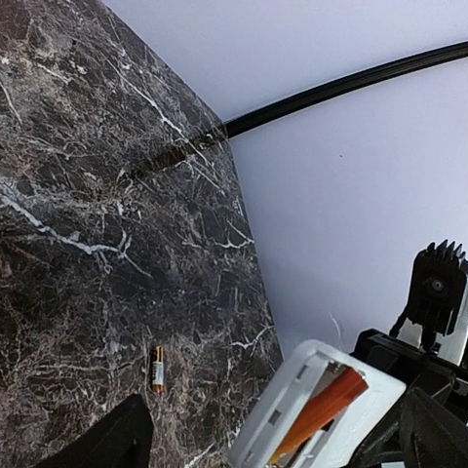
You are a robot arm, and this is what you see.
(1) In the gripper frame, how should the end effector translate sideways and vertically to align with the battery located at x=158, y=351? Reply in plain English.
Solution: Aligning the claw with the battery located at x=158, y=351 in the end effector's frame takes 106 mm to the left and 129 mm down.
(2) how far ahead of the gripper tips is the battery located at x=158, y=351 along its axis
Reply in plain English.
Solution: Projected onto the approach axis, the distance from the fingertips to the battery located at x=158, y=351 comes to 156 mm.
